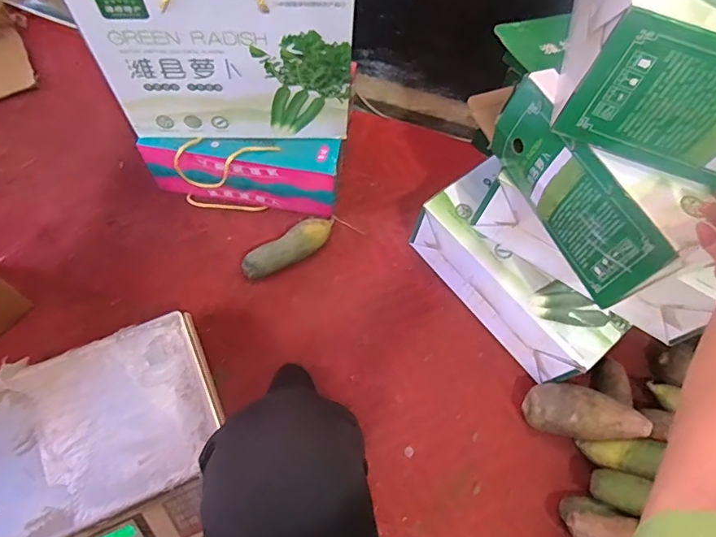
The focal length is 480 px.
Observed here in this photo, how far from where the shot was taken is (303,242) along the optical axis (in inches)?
33.68

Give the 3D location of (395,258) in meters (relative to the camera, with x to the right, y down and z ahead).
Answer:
(0.071, -0.018, 0.906)

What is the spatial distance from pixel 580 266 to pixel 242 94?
54.1 cm

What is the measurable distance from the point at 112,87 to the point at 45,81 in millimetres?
472

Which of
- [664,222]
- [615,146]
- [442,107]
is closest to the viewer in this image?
[664,222]

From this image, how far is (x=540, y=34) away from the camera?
1.986ft

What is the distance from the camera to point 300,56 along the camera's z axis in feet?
2.239

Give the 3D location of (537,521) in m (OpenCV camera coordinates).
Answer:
(0.271, 0.382, 0.732)

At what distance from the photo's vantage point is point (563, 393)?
74.3 cm

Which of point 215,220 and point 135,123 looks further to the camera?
point 215,220

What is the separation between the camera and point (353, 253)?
0.909 metres

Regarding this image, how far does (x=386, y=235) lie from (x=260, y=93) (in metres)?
0.343

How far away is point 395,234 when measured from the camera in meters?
0.926

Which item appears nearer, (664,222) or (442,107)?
(664,222)

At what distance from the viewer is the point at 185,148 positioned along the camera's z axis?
2.665 ft

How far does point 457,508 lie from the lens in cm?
74.4

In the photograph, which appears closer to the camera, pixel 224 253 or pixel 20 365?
pixel 20 365

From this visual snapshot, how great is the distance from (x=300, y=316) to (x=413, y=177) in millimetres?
369

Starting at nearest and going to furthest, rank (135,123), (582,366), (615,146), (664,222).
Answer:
(664,222), (615,146), (582,366), (135,123)

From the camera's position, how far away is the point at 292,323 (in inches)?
33.39

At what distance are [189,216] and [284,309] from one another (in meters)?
0.261

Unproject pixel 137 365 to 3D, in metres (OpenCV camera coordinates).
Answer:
(-0.315, 0.139, 0.693)

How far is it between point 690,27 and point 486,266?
1.386 feet
